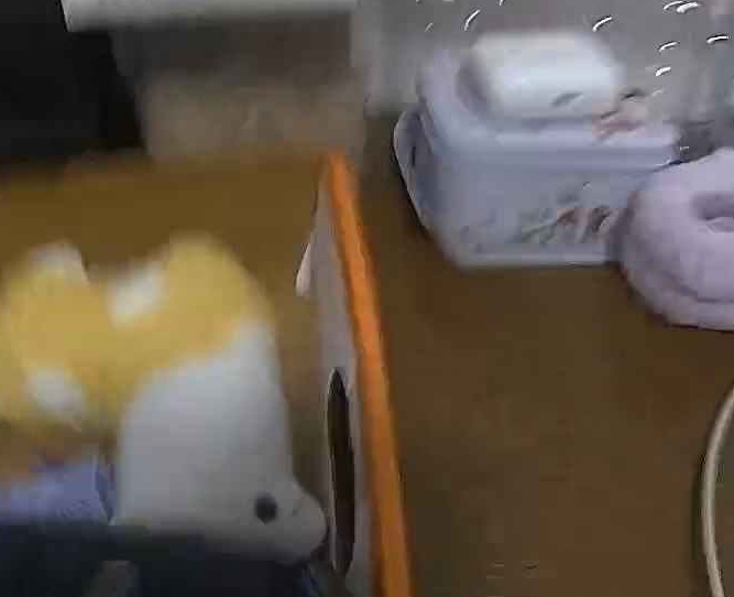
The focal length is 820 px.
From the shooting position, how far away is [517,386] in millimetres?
300

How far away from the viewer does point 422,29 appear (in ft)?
1.164

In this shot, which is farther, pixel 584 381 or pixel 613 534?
pixel 584 381

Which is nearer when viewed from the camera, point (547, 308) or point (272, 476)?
point (272, 476)

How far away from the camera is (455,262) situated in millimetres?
347

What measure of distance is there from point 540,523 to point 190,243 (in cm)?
14.7

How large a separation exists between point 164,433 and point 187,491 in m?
0.020

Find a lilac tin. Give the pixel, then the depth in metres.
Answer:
(532, 161), 0.315 metres

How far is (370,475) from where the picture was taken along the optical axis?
200mm

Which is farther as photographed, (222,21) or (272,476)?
(222,21)

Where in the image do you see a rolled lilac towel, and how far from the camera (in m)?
(729, 239), 0.297 m

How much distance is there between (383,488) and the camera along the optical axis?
193mm

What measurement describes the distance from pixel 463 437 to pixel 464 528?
3.6 cm

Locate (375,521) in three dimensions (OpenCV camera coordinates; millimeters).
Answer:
(3, 52, 190)

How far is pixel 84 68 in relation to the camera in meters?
0.310

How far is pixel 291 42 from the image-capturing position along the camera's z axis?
311 mm

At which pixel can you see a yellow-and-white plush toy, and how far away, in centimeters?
(156, 349), 24.0 centimeters

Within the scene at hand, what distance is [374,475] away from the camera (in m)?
0.198

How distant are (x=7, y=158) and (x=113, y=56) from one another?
65mm

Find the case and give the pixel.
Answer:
[1,570]

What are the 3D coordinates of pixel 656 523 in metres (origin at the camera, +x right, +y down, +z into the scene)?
(0.100, 0.073, 0.259)
